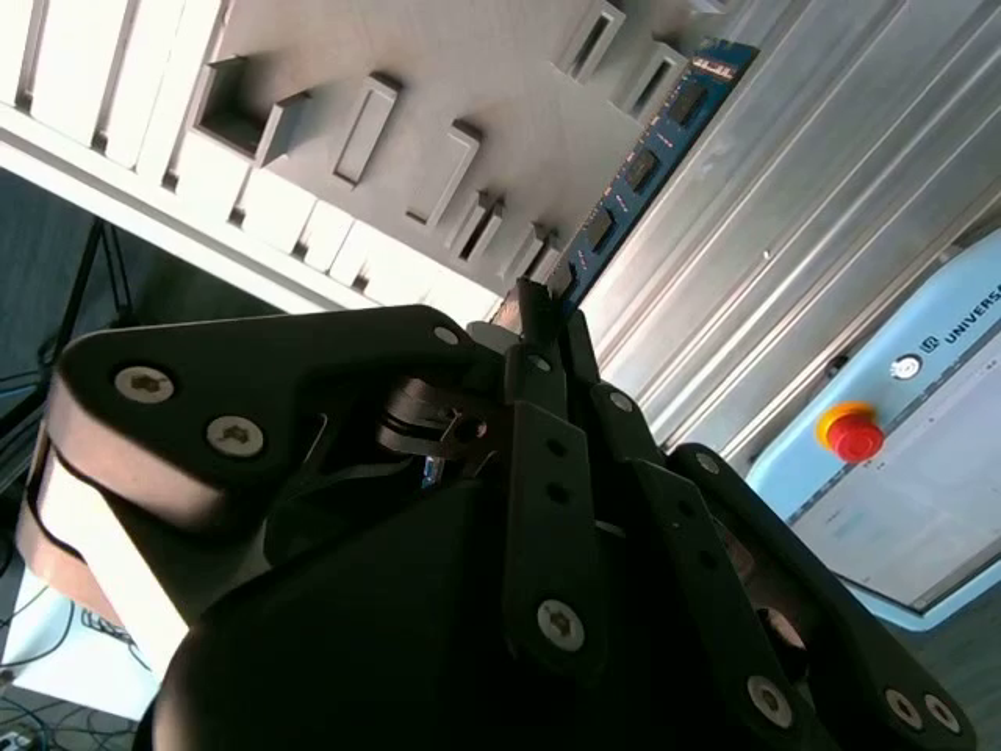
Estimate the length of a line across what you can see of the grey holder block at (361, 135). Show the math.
Actual size ≈ 5.7 cm
Opposite edges: (342, 180), (386, 78)
Size in the image = sqrt((386 - 342)^2 + (180 - 78)^2) = 111 px
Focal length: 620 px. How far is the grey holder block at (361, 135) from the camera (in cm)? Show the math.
Distance = focal length * actual size / size in the image = 620 * 5.7 / 111 = 31.8 cm
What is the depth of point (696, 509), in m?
0.10
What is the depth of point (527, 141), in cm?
32.9
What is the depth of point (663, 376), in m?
0.41
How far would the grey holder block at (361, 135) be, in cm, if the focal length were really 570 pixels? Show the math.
Distance = focal length * actual size / size in the image = 570 * 5.7 / 111 = 29.3 cm
